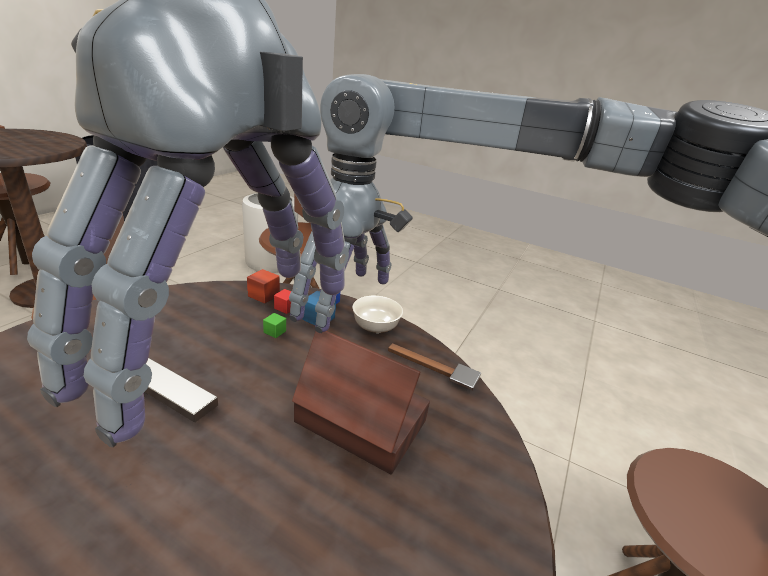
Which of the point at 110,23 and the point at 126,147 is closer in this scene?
the point at 110,23

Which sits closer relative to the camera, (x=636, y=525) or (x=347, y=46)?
(x=636, y=525)

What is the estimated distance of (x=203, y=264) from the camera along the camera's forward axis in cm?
264.2

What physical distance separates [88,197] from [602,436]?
1.99m

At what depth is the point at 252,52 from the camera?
0.18 meters

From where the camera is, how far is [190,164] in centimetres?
17.9

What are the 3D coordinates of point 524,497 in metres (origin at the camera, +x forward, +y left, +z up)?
(0.580, -0.191, -0.285)

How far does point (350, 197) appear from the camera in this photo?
0.56 metres

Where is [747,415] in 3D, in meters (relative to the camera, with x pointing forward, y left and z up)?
(1.973, -1.685, -0.591)

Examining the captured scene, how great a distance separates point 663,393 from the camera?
2.04 meters

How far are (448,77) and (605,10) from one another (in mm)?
1688

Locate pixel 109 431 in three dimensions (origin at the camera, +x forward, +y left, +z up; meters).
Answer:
(0.194, 0.125, -0.065)

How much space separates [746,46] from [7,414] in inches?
215.09

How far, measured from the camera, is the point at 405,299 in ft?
8.35

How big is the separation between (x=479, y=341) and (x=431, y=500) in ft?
5.73

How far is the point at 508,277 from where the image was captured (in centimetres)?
297.0

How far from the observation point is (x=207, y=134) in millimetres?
173

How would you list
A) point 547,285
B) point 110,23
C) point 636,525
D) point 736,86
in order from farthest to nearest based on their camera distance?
point 736,86
point 547,285
point 636,525
point 110,23

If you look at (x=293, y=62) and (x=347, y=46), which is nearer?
(x=293, y=62)

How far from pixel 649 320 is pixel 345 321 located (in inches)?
97.54

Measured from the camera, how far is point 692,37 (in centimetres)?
394.3

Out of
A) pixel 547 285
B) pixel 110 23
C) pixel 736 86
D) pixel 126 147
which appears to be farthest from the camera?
pixel 736 86

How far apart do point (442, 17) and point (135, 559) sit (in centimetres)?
564.8
